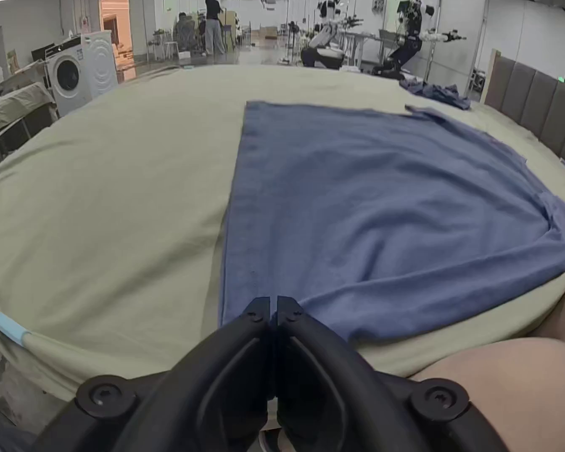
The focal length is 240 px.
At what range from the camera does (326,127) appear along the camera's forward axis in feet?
1.235

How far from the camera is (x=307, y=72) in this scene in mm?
794

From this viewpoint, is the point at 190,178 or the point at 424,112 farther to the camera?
the point at 424,112

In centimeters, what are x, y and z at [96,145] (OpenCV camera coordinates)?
(-31.5, -12.7, 30.6)

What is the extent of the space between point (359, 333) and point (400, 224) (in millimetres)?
118

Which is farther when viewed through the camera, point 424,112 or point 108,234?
point 424,112

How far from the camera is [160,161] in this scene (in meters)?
0.271

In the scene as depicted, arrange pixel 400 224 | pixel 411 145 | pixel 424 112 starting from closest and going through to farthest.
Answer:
pixel 400 224
pixel 411 145
pixel 424 112

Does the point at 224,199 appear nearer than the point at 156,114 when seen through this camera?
Yes

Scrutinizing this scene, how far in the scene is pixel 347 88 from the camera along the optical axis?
643mm

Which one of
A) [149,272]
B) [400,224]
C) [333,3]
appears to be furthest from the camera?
[333,3]

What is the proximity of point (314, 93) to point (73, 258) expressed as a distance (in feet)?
1.999

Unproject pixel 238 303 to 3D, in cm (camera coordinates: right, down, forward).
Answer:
(-2.9, 5.3, 15.5)

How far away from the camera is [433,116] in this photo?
0.483m

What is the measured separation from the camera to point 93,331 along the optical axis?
121 mm

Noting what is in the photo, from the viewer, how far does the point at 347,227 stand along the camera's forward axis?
0.208 metres

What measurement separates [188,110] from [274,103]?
0.610ft

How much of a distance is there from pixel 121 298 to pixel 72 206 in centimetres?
14.9

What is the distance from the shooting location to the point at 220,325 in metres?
0.143

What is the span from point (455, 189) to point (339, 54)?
4278 mm

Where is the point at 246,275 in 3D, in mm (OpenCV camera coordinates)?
(-26, 36, 171)

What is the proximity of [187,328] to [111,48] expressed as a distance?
3151mm

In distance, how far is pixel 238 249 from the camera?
186mm
